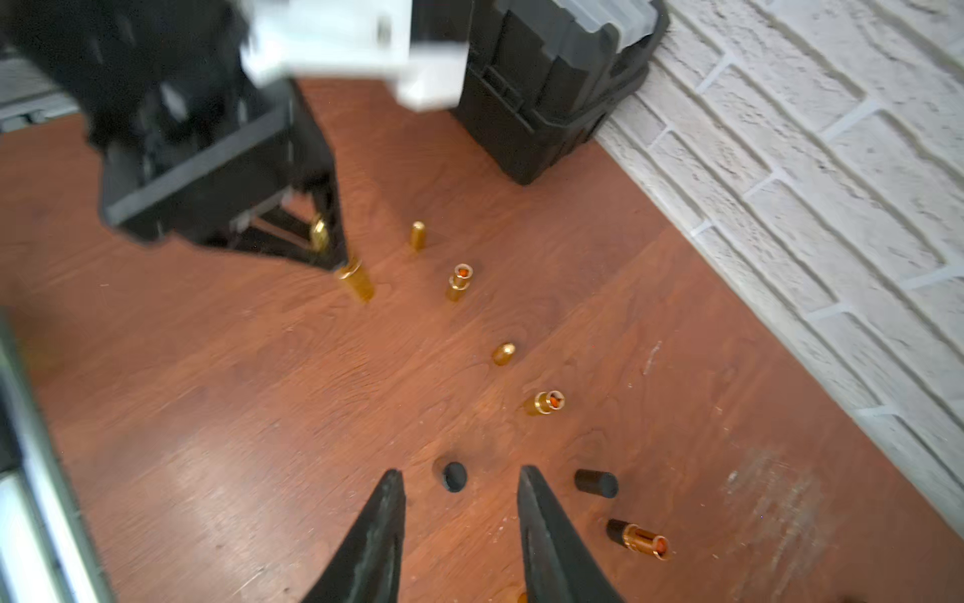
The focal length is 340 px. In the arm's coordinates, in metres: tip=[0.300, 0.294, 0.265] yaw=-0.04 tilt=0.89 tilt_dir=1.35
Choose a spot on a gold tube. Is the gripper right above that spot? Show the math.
Gold tube: pixel (416, 241)
Where the gripper would land: (412, 465)
Error right in the image: about -0.011 m
Error up in the image: about 0.221 m
Image right, in the arm's axes = (cos(yaw), sin(yaw)) = (cos(-0.04), sin(-0.04)) = (0.999, -0.040)
Image up, in the arm's axes = (-sin(yaw), cos(yaw)) = (0.040, 0.999)
Move = error right * image right + error up * image up = -0.011 * (0.999, -0.040) + 0.221 * (0.040, 0.999) = (-0.002, 0.221) m
New position = tip + move = (0.300, 0.294) + (-0.002, 0.221) = (0.298, 0.515) m
Length of the move = sqrt((-0.002)^2 + 0.221^2) = 0.221 m
Lined up (within 0.02 m)? 0.221 >= 0.02, so no
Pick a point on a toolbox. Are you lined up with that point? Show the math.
Toolbox: pixel (557, 55)
Where the gripper would land: (412, 465)
Error right in the image: about 0.105 m
Error up in the image: about 0.338 m
Image right, in the arm's axes = (cos(yaw), sin(yaw)) = (cos(-0.04), sin(-0.04)) = (0.999, -0.040)
Image up, in the arm's axes = (-sin(yaw), cos(yaw)) = (0.040, 0.999)
Move = error right * image right + error up * image up = 0.105 * (0.999, -0.040) + 0.338 * (0.040, 0.999) = (0.118, 0.333) m
New position = tip + move = (0.300, 0.294) + (0.118, 0.333) = (0.418, 0.627) m
Length of the move = sqrt(0.118^2 + 0.333^2) = 0.353 m
Lined up (within 0.02 m)? 0.353 >= 0.02, so no
